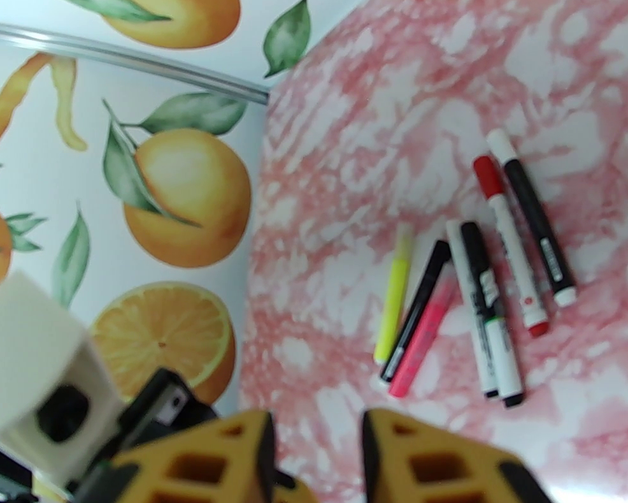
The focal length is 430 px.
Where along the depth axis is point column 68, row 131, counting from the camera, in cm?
68.7
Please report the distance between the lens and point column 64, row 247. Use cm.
67.5
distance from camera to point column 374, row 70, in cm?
48.6
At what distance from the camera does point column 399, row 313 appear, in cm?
38.2
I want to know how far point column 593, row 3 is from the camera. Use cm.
21.9
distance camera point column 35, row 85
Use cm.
65.1
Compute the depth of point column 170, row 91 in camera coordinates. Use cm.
79.4
